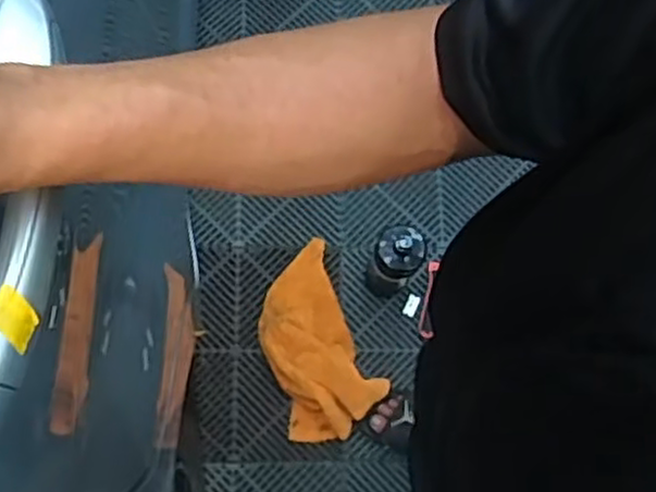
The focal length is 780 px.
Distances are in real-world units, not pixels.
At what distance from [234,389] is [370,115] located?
109.4cm

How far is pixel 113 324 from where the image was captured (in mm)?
1381

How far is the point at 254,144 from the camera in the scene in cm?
36.1

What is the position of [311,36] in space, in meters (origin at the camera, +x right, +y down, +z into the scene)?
(-0.008, -0.102, 0.380)

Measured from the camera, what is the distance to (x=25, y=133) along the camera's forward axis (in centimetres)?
30.1

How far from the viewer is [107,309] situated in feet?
4.517

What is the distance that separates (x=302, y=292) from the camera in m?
1.430

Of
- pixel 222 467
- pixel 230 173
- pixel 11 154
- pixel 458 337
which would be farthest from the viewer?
pixel 222 467

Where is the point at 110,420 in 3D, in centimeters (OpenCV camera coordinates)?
(-38.3, 30.7, 137.3)

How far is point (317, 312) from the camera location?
4.686 feet

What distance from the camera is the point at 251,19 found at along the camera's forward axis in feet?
5.206

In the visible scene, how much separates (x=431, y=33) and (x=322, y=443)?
1.107 m

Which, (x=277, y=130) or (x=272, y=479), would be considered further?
(x=272, y=479)

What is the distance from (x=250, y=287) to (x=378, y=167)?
105.8cm

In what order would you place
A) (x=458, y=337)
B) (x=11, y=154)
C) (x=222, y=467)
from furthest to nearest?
(x=222, y=467) > (x=458, y=337) > (x=11, y=154)

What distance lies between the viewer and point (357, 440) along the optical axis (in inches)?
54.97

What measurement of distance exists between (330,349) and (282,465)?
220mm

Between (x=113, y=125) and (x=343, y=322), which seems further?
(x=343, y=322)

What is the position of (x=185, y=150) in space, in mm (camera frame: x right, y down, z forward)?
(-64, -42, 348)

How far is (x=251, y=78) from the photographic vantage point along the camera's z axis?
36.4 cm

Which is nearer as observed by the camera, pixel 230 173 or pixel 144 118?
pixel 144 118

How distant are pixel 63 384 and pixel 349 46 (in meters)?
1.118

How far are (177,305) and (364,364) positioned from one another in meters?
0.357
